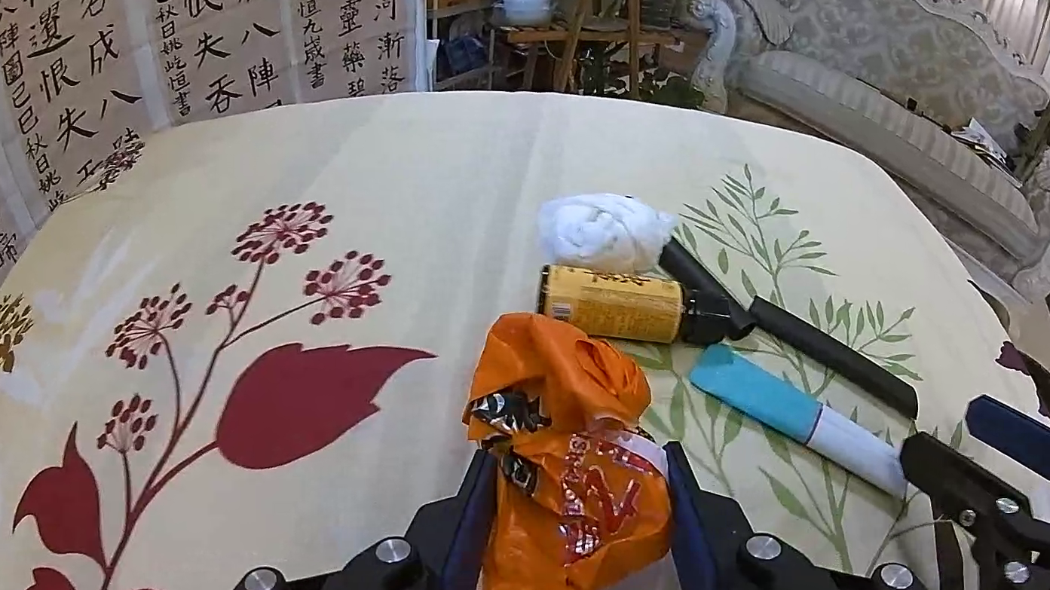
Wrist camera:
> Suppose a gust pushed the white crumpled tissue leftward in the camera's view. Would that bring it nearer to the blue-and-white tube side to side?
No
> Pushed sideways the short way to the frame's border, which border does the blue-and-white tube hit, left or right?
Right
> Which of the blue-and-white tube or the black cap at (708, 318) would a wiper moving upward from the image's bottom border reach sooner?
The blue-and-white tube
